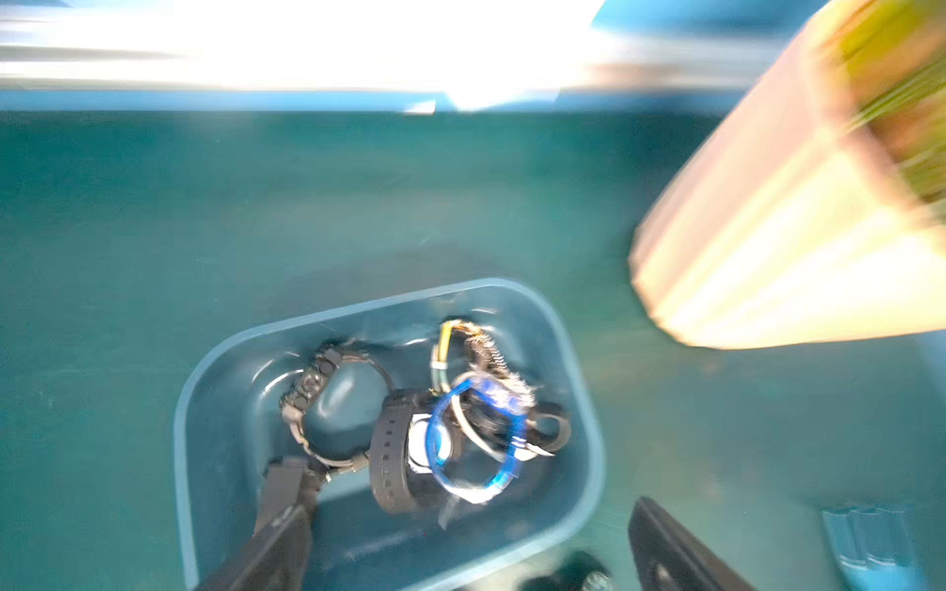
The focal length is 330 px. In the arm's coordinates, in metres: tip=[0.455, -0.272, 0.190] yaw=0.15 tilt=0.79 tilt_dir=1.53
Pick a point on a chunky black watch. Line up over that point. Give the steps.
Chunky black watch: pixel (394, 457)
Going straight down, the gripper lands at: (431, 453)
Error right in the picture ≈ -0.024 m
Error up in the picture ≈ 0.000 m
Picture right, in the arm's axes = (cos(yaw), sin(yaw)) = (cos(0.15), sin(0.15)) = (0.989, 0.149)
Picture up, in the arm's axes = (-sin(yaw), cos(yaw)) = (-0.149, 0.989)
Move = error right * picture right + error up * picture up = -0.024 * (0.989, 0.149) + 0.000 * (-0.149, 0.989) = (-0.024, -0.004) m
Target = tip + move = (0.455, -0.272) + (-0.024, -0.004) = (0.431, -0.276) m
Length of the move = sqrt((-0.024)^2 + (-0.004)^2) = 0.024 m
Lined up to begin with (within 0.02 m)? 0.024 >= 0.02, so no
